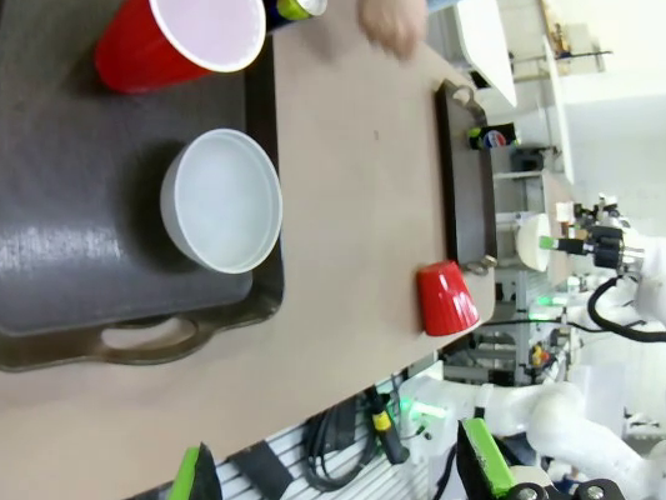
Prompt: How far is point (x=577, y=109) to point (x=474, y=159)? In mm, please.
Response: 2947

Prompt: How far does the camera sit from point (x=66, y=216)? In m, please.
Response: 0.288

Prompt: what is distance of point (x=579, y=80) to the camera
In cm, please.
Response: 314.3

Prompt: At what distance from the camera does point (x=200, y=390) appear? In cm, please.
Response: 40.1

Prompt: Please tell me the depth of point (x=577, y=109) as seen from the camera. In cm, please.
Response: 318.1

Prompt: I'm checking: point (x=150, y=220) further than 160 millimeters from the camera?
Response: yes

